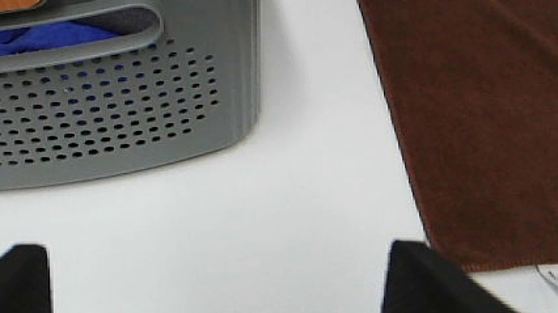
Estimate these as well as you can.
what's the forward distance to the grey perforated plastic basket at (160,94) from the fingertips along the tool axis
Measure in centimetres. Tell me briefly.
26.8 cm ahead.
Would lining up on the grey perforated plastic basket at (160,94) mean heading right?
no
